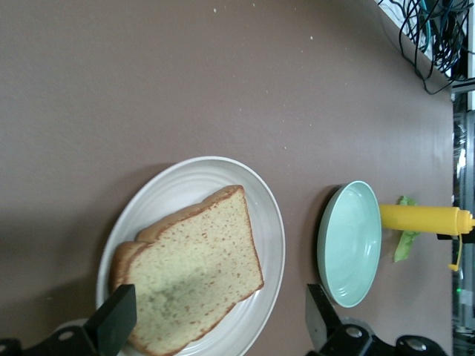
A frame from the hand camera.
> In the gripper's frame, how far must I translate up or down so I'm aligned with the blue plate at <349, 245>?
Down by 75 mm
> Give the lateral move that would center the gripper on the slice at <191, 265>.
Left by 32 mm
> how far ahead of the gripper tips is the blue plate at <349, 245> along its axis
320 mm
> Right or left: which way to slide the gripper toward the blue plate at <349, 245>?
Right
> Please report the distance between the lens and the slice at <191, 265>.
249 mm
